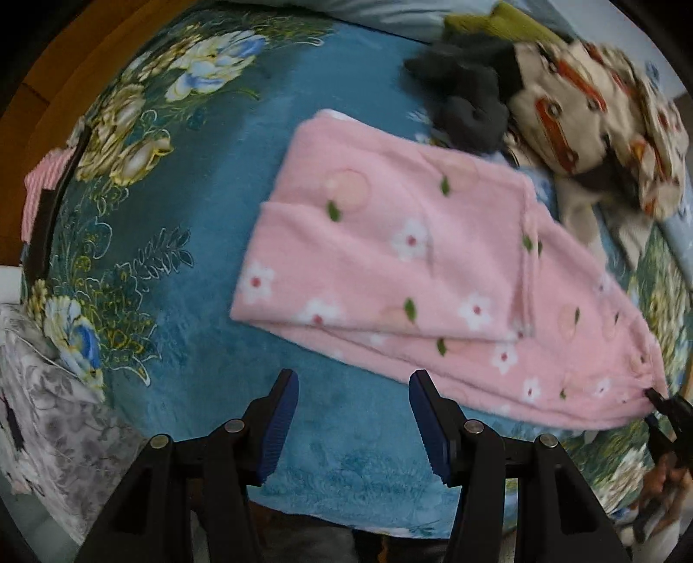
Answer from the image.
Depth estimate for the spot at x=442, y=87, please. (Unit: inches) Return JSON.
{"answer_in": 9}
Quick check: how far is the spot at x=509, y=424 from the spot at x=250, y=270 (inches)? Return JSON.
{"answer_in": 12}
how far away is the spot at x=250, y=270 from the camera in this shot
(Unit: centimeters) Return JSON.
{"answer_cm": 21}
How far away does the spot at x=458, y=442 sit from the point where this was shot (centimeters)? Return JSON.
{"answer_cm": 7}
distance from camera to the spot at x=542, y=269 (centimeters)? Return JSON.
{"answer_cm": 22}
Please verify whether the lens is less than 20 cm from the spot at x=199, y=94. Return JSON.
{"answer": false}
